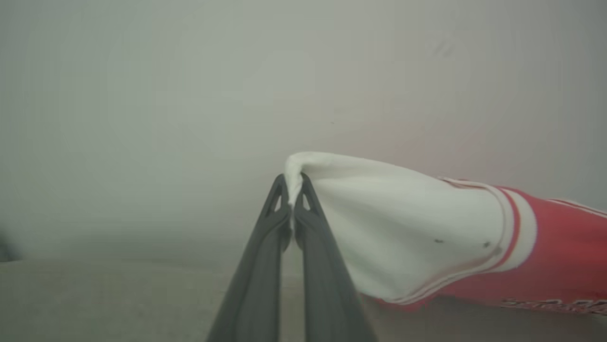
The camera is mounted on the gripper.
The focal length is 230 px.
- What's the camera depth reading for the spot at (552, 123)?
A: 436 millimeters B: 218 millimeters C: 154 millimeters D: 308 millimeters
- D: 308 millimeters
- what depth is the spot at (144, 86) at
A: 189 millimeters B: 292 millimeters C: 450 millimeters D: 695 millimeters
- B: 292 millimeters
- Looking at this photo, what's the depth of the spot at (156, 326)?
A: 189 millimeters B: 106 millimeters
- A: 189 millimeters
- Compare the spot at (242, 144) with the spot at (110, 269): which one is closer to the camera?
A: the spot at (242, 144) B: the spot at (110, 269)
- B: the spot at (110, 269)
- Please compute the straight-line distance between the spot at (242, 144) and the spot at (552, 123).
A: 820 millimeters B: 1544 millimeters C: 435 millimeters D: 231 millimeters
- C: 435 millimeters
